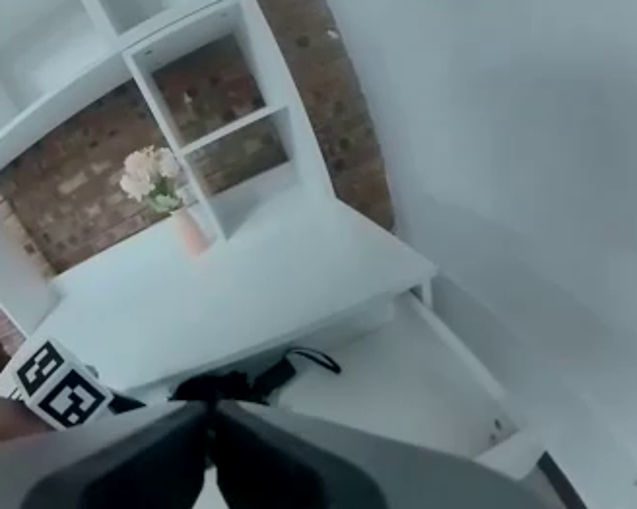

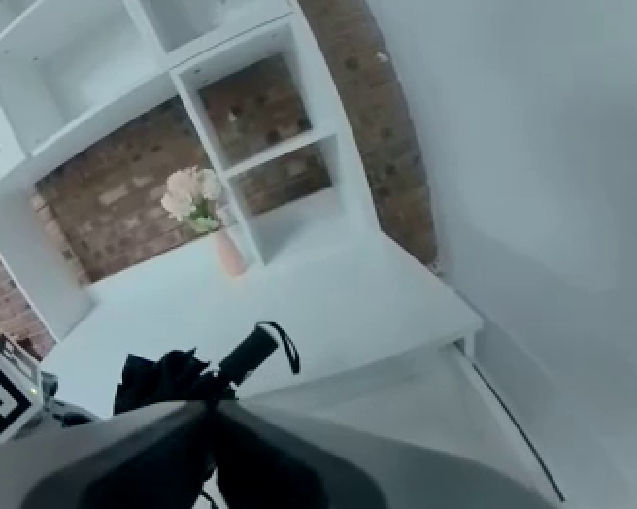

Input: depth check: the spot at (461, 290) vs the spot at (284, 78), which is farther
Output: spot at (461, 290)
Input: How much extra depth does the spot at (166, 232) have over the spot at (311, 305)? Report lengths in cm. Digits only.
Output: 36.3
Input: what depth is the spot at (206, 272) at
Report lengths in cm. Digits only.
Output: 78.9
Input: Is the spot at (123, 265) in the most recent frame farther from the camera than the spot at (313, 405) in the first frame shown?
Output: yep
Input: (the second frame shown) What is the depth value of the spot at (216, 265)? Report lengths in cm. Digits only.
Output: 82.5
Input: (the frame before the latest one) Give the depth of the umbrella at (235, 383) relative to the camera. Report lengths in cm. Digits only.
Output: 41.0
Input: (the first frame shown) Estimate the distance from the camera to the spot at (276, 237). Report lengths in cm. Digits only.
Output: 64.7
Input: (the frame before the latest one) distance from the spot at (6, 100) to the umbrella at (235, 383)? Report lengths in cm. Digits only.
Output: 97.5
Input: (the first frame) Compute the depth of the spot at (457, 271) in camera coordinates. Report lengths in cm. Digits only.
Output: 94.2
